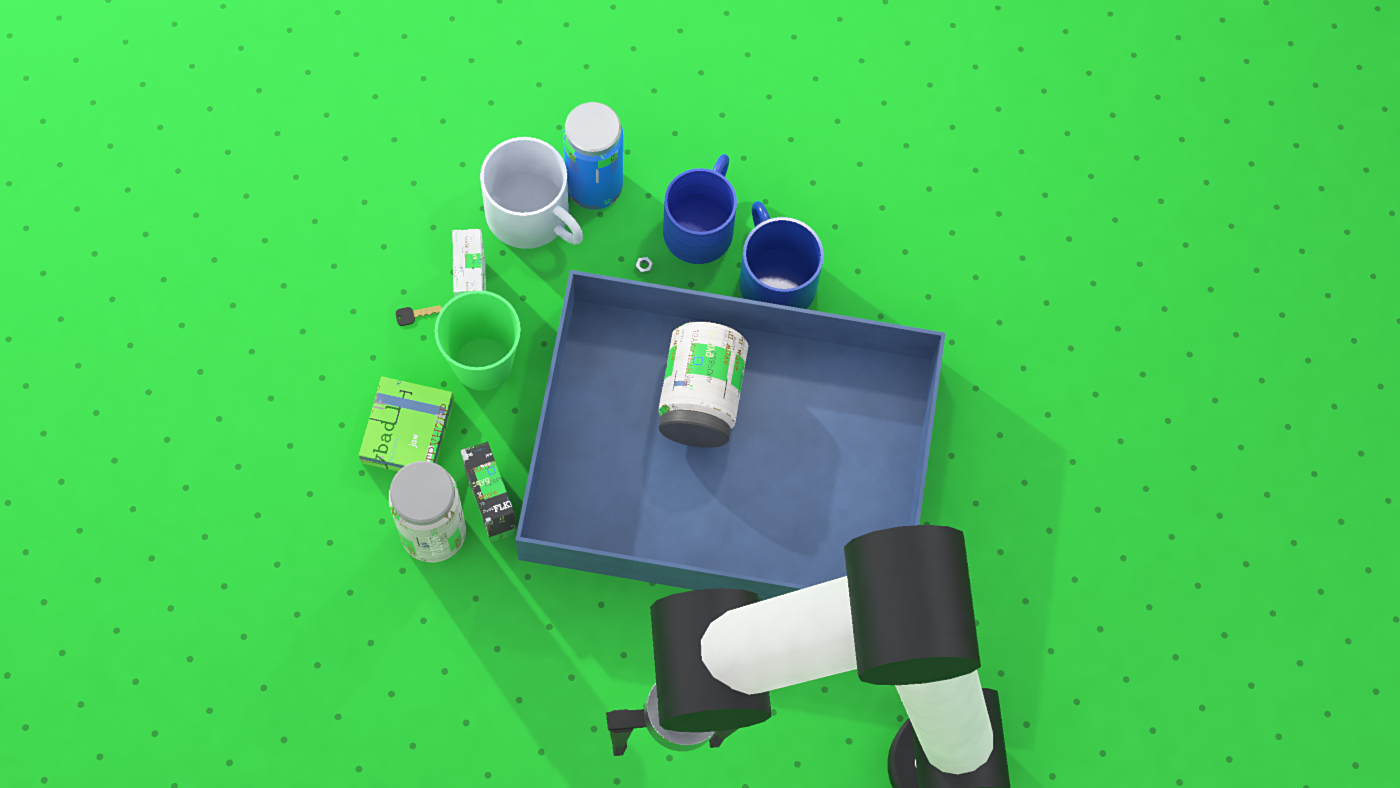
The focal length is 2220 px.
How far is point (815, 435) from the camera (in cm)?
236.2
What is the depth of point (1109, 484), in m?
2.36
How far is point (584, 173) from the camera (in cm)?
235.6
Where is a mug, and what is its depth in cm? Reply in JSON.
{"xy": [527, 194], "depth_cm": 244.4}
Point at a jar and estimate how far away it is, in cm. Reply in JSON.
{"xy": [593, 155], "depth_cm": 231.7}
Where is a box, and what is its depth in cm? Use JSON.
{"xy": [489, 491], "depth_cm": 225.3}
